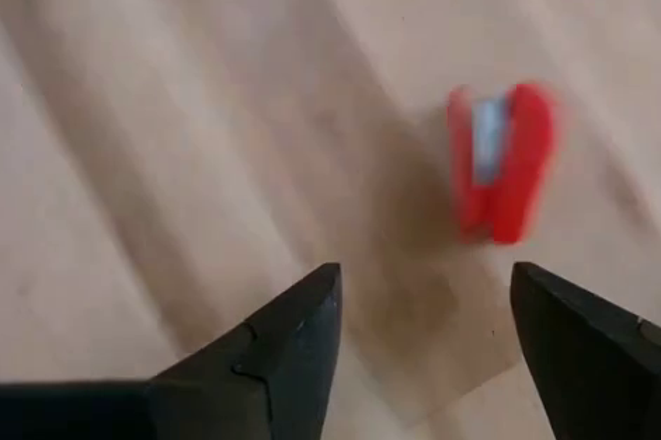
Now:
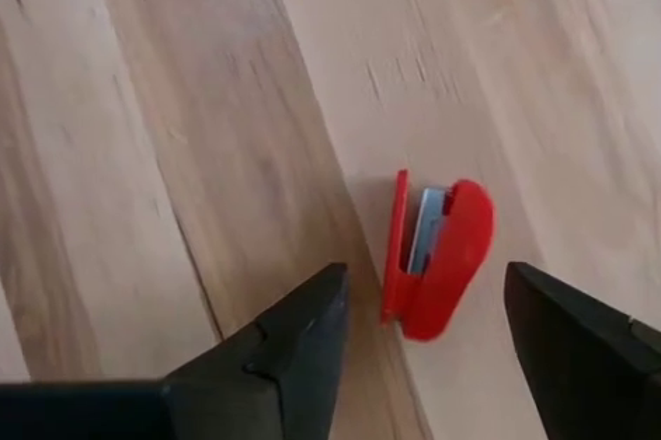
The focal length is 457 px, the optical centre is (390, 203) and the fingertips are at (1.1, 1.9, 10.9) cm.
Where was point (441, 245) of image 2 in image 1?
[508, 150]
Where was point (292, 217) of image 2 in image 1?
[359, 161]
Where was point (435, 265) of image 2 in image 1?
[505, 170]
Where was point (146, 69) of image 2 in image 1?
[204, 56]
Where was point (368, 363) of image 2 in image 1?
[457, 276]
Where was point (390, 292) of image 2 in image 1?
[463, 206]
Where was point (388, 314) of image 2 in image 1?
[466, 226]
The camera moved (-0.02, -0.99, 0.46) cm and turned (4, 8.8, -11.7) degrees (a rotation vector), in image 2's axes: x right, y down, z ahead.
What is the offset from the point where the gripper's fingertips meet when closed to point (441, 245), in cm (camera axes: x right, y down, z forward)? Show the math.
Match in image 1: (508, 150)
Lens distortion: small
Without the rotation = (508, 150) rotated by (-4, -8.8, 11.7) degrees = (440, 200)
Shift in y = 200 − 245 = -45 px
Pixels from centre = 200 − 203 = -3 px
Depth = (focal length × move down − pixels from centre × move ahead) / shift = (457 × (-0.99) − (-3) × 0.46) / (-45) = (-452.43 − (-1.38)) / (-45) = -451.05 / (-45) = 10.0 cm
Right of the camera = (x − centre x) × depth / focal length = (441 − 390) × 10.0 / 457 = 1.1 cm
Down from the camera = (y − centre y) × depth / focal length = (245 − 203) × 10.0 / 457 = 0.9 cm
From the fingertips = (right, down, depth) − fingertips = (1.1, 0.9, 10.0) − (1.1, 1.9, 10.9) = (0.0, -1.0, -0.9) cm
Between the fingers? maybe
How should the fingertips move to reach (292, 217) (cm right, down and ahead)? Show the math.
Match in image 1: (359, 161)
Lens distortion: small
Without the rotation = (359, 161) rotated by (-4, -8.8, 11.7) degrees = (294, 180)
Shift in y = 180 − 217 = -37 px
Pixels from centre = 180 − 203 = -23 px
Depth = (focal length × move down − pixels from centre × move ahead) / shift = (457 × (-0.99) − (-23) × 0.46) / (-37) = (-452.43 − (-10.58)) / (-37) = -441.85 / (-37) = 11.9 cm
Right of the camera = (x − centre x) × depth / focal length = (292 − 390) × 11.9 / 457 = -2.6 cm
Down from the camera = (y − centre y) × depth / focal length = (217 − 203) × 11.9 / 457 = 0.4 cm
From the fingertips = (right, down, depth) − fingertips = (-2.6, 0.4, 11.9) − (1.1, 1.9, 10.9) = (-3.7, -1.5, 1.0) cm
Between the fingers? maybe
